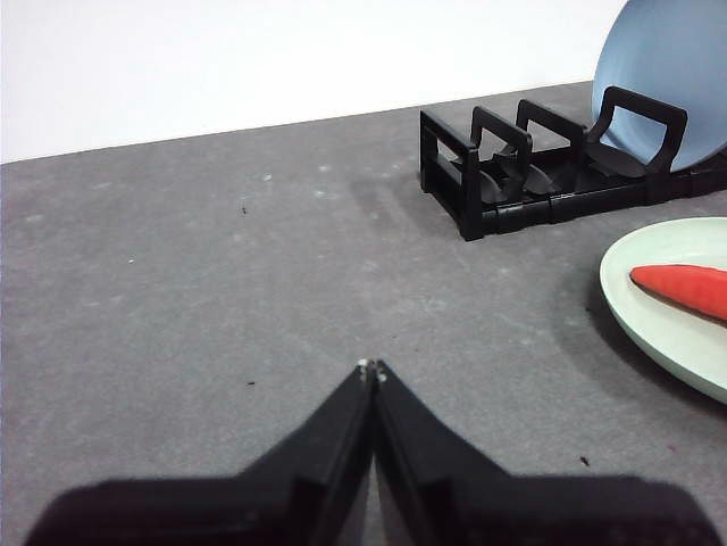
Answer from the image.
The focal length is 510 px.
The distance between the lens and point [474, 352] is 31.3 centimeters.
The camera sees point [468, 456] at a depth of 8.4 centimeters.
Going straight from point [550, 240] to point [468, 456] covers 36.1 centimeters.
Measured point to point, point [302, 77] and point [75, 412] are 56.1 centimeters apart.
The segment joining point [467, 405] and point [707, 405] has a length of 12.1 centimeters.
